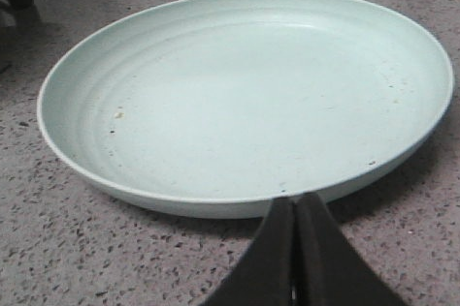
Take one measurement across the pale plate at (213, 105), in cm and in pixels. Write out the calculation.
Physical size ≈ 18.1 cm
Edge pixels: (38, 124), (453, 83)
Apparent size = √((453 − 38)² + (124 − 83)²) = 417 px
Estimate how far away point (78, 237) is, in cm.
18.6
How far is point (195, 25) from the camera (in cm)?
31.7
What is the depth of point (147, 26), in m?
0.300
